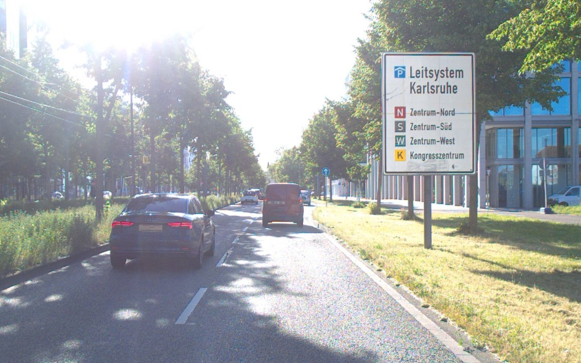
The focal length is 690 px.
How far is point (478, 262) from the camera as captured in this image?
14.8 metres

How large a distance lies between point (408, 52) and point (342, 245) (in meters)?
6.55

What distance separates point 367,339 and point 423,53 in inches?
597

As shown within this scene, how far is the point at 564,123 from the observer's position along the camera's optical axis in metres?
58.8

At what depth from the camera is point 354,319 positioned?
8582 mm

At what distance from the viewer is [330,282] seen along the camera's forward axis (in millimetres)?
12002

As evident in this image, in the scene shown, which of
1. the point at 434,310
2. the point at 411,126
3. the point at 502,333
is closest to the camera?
the point at 502,333

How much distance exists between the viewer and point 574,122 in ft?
192

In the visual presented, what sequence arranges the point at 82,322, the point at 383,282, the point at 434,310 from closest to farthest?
the point at 82,322, the point at 434,310, the point at 383,282

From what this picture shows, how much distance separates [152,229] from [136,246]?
42 centimetres

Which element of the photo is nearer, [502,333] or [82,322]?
[502,333]

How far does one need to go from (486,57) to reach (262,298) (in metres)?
11.0

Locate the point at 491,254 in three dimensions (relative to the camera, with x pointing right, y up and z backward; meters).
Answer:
(4.71, -1.63, -16.18)

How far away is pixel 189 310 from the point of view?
9.18 meters

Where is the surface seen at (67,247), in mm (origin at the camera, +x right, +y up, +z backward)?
(-4741, -1326, -14650)

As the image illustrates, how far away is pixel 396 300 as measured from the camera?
10138mm

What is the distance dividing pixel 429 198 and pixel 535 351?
2883 inches

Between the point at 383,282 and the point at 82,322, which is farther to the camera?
the point at 383,282

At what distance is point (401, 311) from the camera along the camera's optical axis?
364 inches

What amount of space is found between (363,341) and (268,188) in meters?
21.2

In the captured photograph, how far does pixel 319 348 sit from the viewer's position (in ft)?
23.1

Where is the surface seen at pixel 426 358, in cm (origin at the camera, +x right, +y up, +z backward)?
(132, -164, -670)

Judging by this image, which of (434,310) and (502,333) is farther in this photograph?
(434,310)
